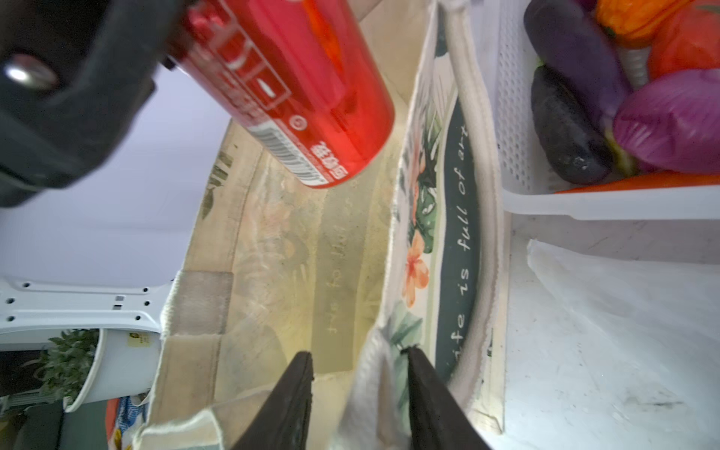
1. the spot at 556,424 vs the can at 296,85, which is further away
the spot at 556,424
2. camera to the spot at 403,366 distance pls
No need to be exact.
approx. 91 mm
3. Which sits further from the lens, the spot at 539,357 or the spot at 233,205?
the spot at 539,357
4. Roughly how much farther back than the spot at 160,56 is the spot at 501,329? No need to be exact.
approx. 187 mm
